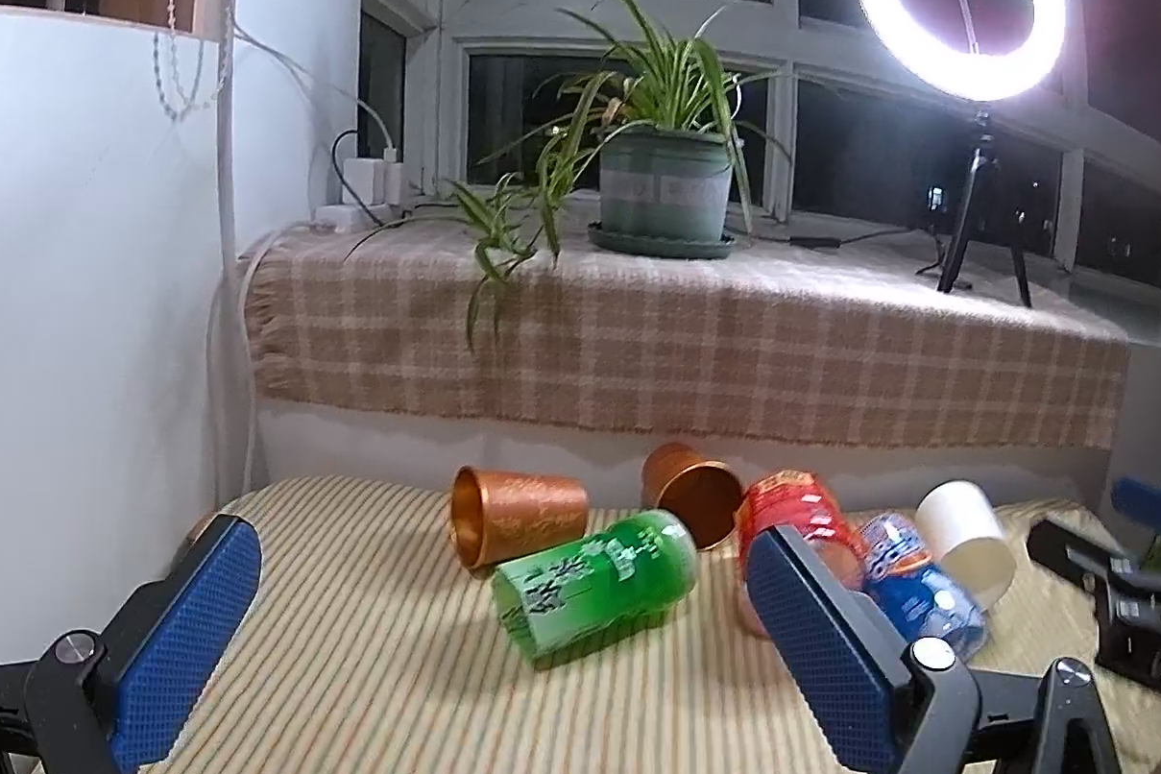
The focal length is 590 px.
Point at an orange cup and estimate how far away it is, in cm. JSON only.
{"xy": [503, 515], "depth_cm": 37.7}
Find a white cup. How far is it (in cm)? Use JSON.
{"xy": [956, 520], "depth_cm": 32.1}
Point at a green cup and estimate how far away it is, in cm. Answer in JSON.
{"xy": [637, 567], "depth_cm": 32.4}
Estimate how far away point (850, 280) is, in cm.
46.6
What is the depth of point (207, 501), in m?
0.478
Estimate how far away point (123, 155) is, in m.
0.338
